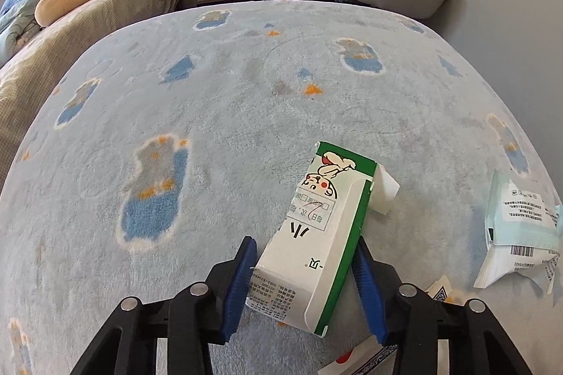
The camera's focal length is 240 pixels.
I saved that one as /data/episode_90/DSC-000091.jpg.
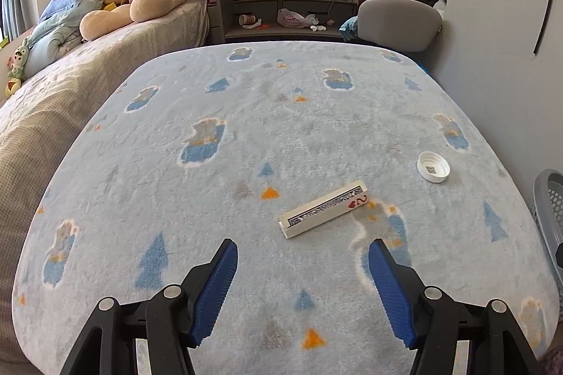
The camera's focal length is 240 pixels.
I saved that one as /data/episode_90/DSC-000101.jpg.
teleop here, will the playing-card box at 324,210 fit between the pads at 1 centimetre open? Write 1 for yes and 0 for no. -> 0
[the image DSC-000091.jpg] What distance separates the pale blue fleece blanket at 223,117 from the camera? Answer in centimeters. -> 17.2 centimetres
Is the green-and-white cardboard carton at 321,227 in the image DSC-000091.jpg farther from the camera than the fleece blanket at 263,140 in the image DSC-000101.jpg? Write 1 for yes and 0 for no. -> 0
